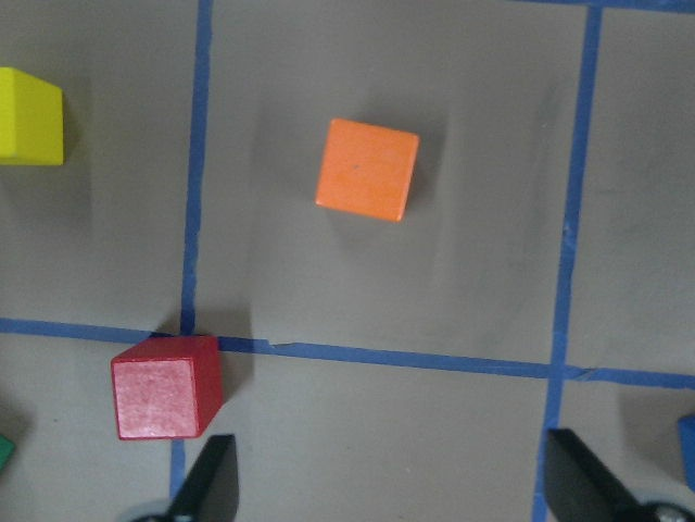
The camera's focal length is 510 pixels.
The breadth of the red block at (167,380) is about 6.3 cm.
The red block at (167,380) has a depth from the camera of 28.8 cm.
